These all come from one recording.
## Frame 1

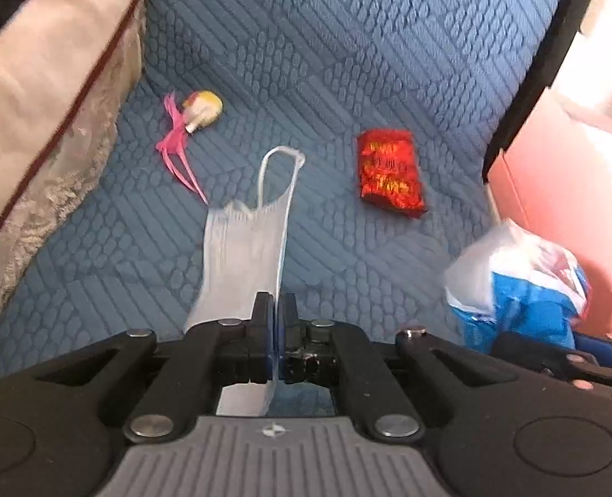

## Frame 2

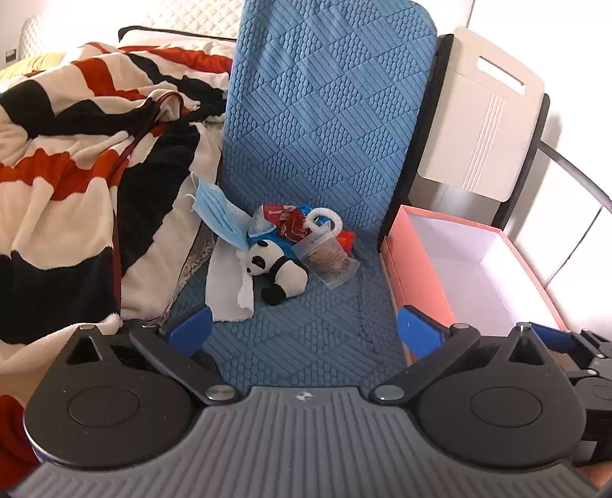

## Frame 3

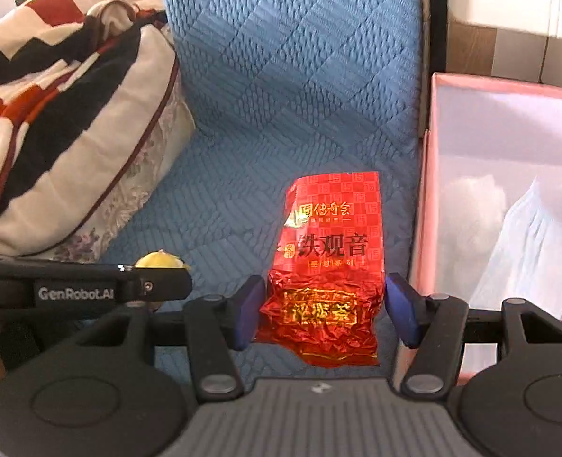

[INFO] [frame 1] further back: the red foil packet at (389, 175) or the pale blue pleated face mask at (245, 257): the red foil packet
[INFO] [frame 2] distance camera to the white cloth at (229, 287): 45.8 cm
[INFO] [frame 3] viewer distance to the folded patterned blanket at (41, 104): 38.1 cm
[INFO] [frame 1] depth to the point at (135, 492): 4.6 cm
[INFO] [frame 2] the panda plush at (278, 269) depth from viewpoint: 46.8 cm
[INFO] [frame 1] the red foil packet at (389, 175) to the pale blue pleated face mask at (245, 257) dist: 16.1 cm
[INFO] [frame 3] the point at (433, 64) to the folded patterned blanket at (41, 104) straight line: 51.5 cm
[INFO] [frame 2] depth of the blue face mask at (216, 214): 47.8 cm
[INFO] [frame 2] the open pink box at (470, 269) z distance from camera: 61.6 cm
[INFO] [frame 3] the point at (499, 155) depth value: 38.9 cm
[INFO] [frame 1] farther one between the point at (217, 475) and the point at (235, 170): the point at (235, 170)
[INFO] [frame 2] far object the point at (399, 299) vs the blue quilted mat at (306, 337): the point at (399, 299)
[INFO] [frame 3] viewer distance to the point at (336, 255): 14.4 cm
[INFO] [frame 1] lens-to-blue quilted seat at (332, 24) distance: 33.7 cm
